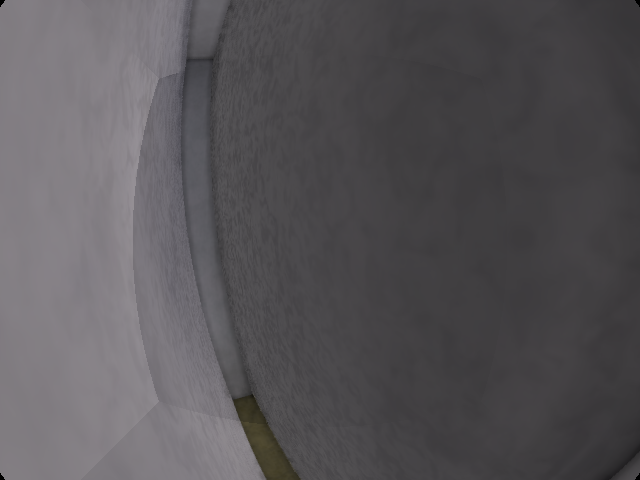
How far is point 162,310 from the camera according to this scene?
0.263 m

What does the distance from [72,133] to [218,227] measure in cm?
134.7

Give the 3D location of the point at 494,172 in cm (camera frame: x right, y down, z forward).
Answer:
(9.0, -3.5, 9.7)

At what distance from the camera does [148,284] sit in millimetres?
220

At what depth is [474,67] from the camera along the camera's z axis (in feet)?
0.286

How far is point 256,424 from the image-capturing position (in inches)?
56.84

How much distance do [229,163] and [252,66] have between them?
14.80 inches

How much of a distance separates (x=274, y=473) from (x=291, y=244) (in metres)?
1.685

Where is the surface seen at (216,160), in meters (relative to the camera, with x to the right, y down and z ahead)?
(-0.526, -0.404, 1.088)

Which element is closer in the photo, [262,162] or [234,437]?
[262,162]

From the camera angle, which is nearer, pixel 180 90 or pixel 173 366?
pixel 173 366

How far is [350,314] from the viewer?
236 millimetres

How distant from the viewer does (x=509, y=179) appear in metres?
0.090

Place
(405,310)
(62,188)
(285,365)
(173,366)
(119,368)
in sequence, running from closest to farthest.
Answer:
1. (62,188)
2. (119,368)
3. (405,310)
4. (173,366)
5. (285,365)

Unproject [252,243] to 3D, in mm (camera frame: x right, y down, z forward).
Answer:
(-165, 9, 568)

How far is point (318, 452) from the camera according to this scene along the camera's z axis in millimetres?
446

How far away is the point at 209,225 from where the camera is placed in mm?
1464

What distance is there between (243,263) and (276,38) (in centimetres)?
62.0

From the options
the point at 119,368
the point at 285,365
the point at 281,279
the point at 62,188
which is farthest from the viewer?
the point at 285,365

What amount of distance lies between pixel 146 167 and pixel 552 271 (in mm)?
426

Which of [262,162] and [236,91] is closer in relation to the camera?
[262,162]

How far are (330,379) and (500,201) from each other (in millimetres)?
312

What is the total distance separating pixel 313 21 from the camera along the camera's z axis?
20.2cm
